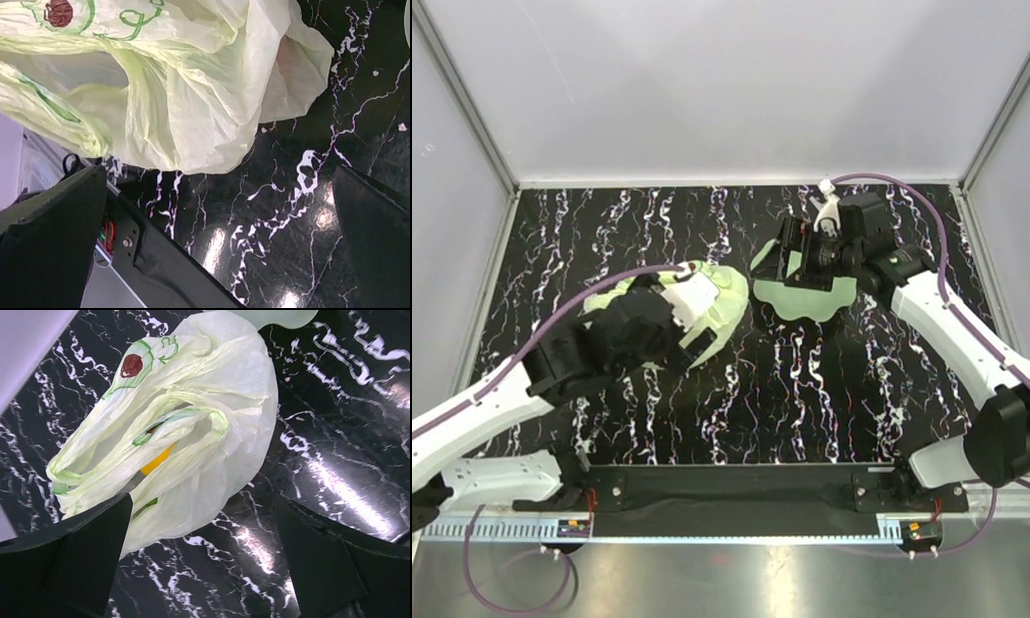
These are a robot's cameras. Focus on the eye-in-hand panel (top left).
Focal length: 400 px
Depth to the surface at <173, 38>, please. (Unit: m)
Answer: 0.21 m
please estimate depth for the surface at <191, 249>
(Unit: m)
Answer: 0.51 m
Distance of the surface at <201, 118> from the lens, in m?
Answer: 0.23 m
What's the camera-distance offset of the surface at <146, 73> beyond the surface at <81, 176>, in m?
Answer: 0.11 m
How far is the surface at <180, 44> from where the picture was taken, in m?
Answer: 0.21 m
What is the distance between the surface at <142, 42> and the surface at <201, 118>, measured point to point, in m?
Answer: 0.05 m
distance from camera to the surface at <142, 42>, in m?
Answer: 0.21 m
